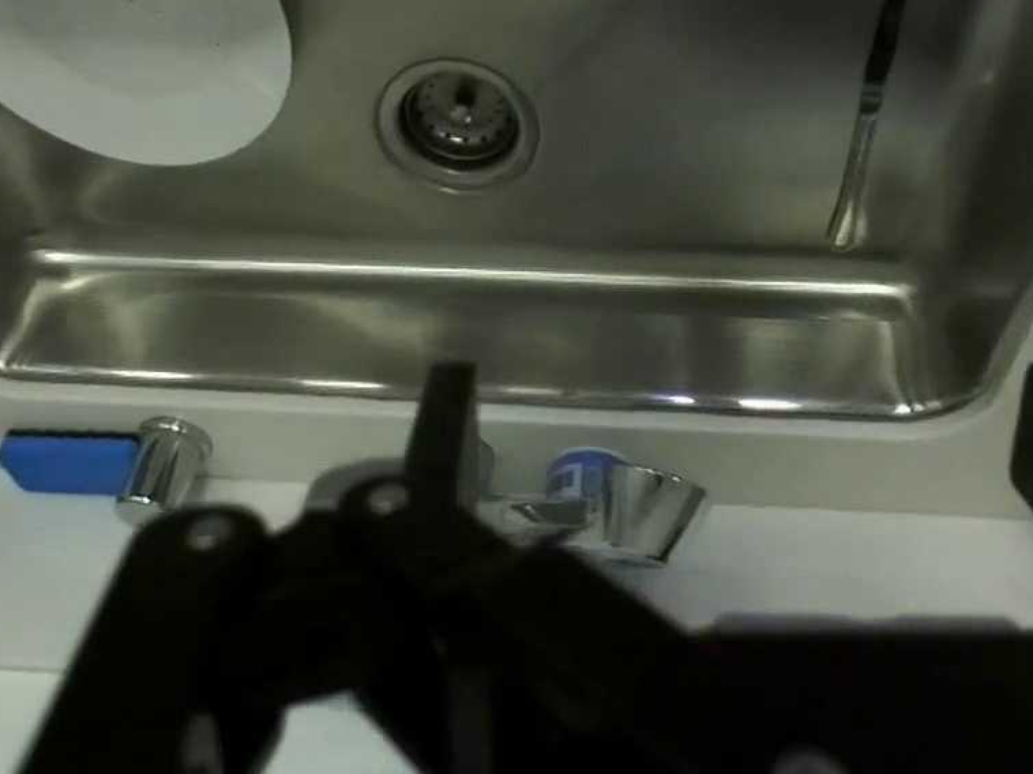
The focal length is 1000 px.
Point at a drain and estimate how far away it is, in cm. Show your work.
Location: (458, 135)
Edges: (378, 125), (534, 125)
Span in pixels = 534 - 378 = 156 px
True span: about 11.1 cm
Depth = focal length * true span / span in pixels = 1000 * 11.1 / 156 = 71.2 cm
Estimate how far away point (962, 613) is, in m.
0.72
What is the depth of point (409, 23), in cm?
64.2
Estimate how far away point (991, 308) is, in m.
0.65
